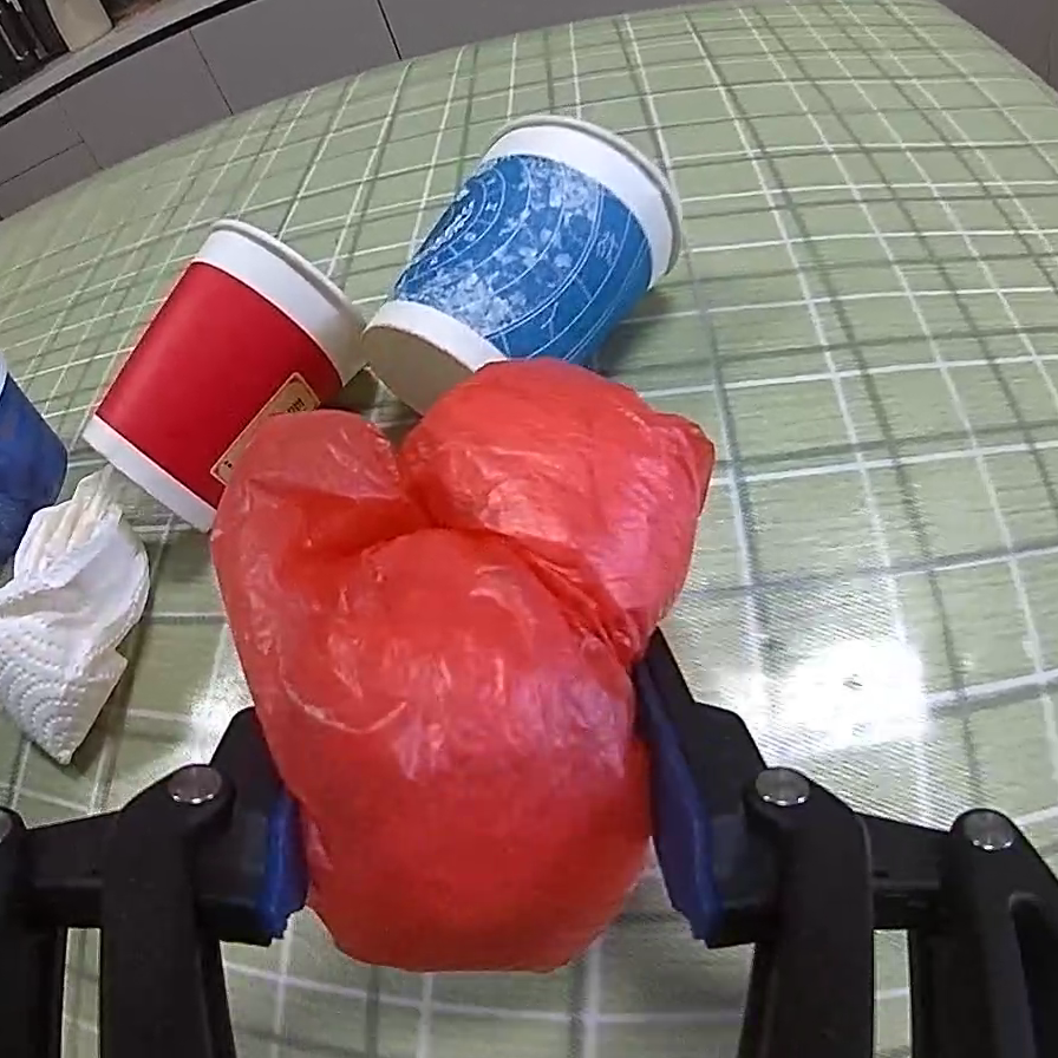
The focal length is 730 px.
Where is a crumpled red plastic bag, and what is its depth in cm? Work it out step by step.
Location: (462, 590)
Opposite edges: (228, 623), (634, 691)
Apparent size = √((634 - 228)² + (691 - 623)²) = 412 px
Real size ≈ 5.8 cm
Depth = focal length × real size / apparent size = 730 × 5.8 / 412 = 10.3 cm
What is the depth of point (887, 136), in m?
0.265
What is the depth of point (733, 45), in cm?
34.6
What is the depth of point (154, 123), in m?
1.516
